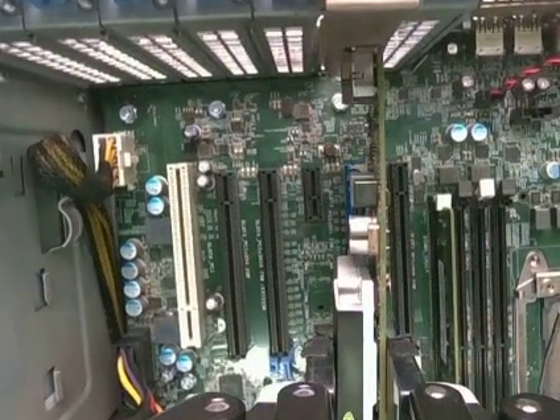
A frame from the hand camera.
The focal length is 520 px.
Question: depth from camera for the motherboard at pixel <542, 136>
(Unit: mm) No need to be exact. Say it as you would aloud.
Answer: Two hundred forty-two millimetres.

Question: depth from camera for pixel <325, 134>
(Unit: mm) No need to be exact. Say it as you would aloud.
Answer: Two hundred forty-eight millimetres.

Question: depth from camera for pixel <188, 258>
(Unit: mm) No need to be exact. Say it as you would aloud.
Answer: Two hundred forty-five millimetres.

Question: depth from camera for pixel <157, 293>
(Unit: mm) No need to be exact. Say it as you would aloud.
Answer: Two hundred sixty millimetres.

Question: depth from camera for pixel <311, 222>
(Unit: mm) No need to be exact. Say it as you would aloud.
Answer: Two hundred fifty-one millimetres.

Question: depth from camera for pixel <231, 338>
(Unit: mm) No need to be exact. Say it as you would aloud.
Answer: Two hundred fifty-seven millimetres.

